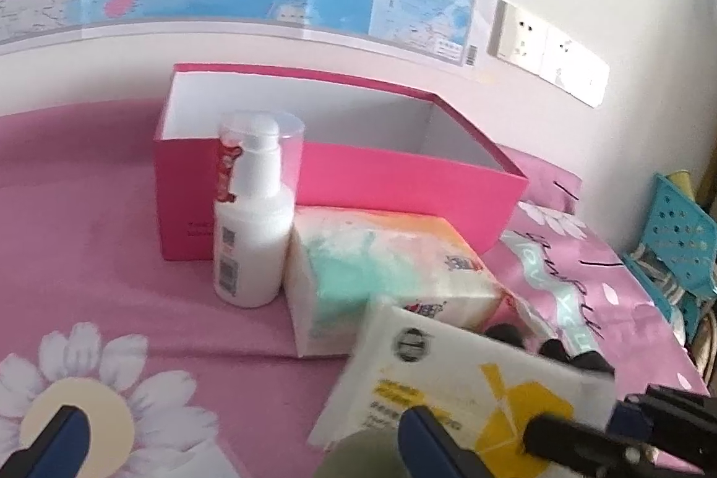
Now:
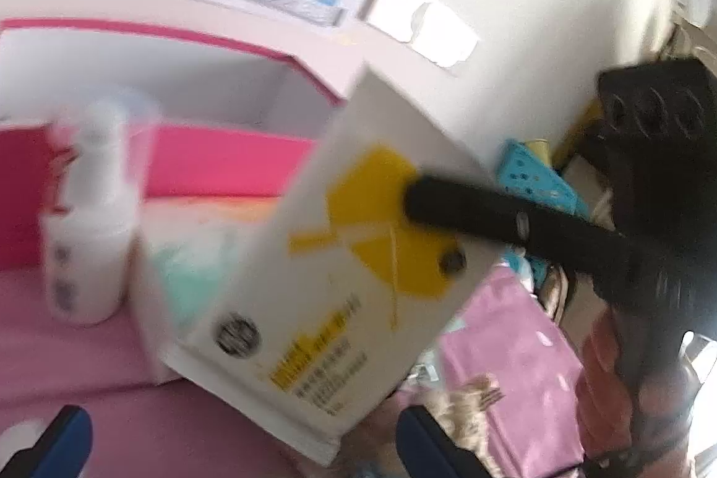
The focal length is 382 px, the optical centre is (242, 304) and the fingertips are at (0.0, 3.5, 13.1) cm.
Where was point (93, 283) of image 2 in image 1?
[253, 265]
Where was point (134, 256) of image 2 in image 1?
[289, 251]
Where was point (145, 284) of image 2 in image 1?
[296, 270]
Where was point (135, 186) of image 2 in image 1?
[290, 188]
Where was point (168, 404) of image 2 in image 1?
[307, 375]
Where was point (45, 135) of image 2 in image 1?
[215, 143]
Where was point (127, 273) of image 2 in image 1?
[284, 265]
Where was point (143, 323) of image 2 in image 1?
[293, 305]
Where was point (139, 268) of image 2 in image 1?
[293, 260]
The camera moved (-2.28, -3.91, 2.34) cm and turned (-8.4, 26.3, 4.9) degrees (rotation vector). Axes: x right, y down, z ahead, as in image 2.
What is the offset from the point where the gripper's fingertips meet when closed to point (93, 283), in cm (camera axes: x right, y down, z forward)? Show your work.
Same point in image 1: (253, 265)
Lens distortion: small
With the camera's turn undone = (253, 265) rotated by (8.4, -26.3, -4.9) degrees = (57, 206)
Disparity in y = 206 − 283 = -77 px
Pixels from centre = 206 − 304 = -98 px
Depth = (focal length × move down − pixels from centre × move ahead) / disparity = (382 × (-3.91) − (-98) × 2.34) / (-77) = (-1493.62 − (-229.32)) / (-77) = -1264.3 / (-77) = 16.4 cm
Right of the camera ≈ -6.8 cm
Down from the camera ≈ -1.0 cm
From the fingertips = (right, down, depth) − fingertips = (-6.8, -1.0, 16.4) − (0.0, 3.5, 13.1) = (-6.8, -4.5, 3.3) cm
Between the fingers? no
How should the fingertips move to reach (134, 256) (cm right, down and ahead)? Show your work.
Same point in image 1: (289, 251)
Lens distortion: small
With the camera's turn undone = (289, 251) rotated by (8.4, -26.3, -4.9) degrees = (99, 191)
Disparity in y = 191 − 256 = -65 px
Pixels from centre = 191 − 304 = -113 px
Depth = (focal length × move down − pixels from centre × move ahead) / disparity = (382 × (-3.91) − (-113) × 2.34) / (-65) = (-1493.62 − (-264.42)) / (-65) = -1229.2 / (-65) = 18.9 cm
Right of the camera ≈ -5.5 cm
Down from the camera ≈ -2.5 cm
From the fingertips = (right, down, depth) − fingertips = (-5.5, -2.5, 18.9) − (0.0, 3.5, 13.1) = (-5.5, -6.0, 5.8) cm
Between the fingers? no
